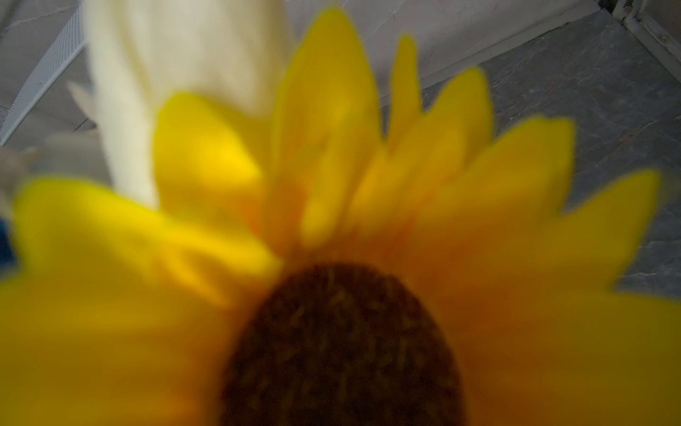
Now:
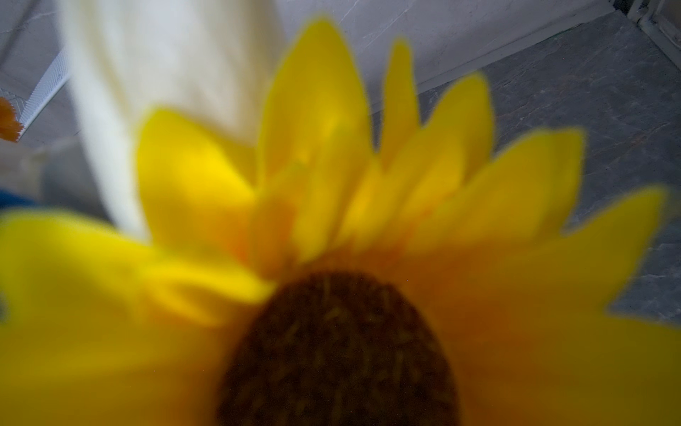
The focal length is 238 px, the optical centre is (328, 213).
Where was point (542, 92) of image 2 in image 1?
[531, 91]
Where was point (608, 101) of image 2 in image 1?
[596, 99]
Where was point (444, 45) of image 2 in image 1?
[434, 45]
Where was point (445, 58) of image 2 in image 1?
[435, 58]
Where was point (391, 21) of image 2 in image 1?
[380, 22]
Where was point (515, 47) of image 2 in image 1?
[504, 47]
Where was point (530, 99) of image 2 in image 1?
[519, 98]
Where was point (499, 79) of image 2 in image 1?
[489, 79]
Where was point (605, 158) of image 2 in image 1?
[595, 157]
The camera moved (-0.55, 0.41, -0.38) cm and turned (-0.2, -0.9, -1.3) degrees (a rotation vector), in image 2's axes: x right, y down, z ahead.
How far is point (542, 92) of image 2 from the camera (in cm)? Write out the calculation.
Match in image 1: (531, 91)
Lens distortion: small, but non-square pixels can throw off triangulation
Depth: about 29.7 cm
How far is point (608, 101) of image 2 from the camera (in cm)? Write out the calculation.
Match in image 1: (596, 99)
Lens distortion: small, but non-square pixels can throw off triangulation
Depth: about 26.1 cm
